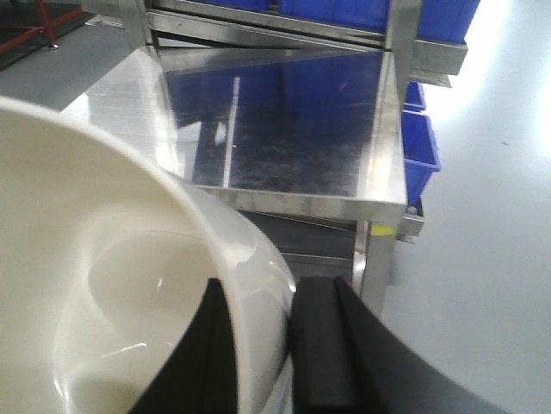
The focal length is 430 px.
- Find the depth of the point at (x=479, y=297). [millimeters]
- 1281 millimeters
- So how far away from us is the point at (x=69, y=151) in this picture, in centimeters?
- 12.3 centimeters
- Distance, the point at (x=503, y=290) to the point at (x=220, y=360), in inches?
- 56.2 inches
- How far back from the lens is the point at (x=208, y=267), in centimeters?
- 15.6 centimeters
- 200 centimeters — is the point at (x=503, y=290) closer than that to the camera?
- yes
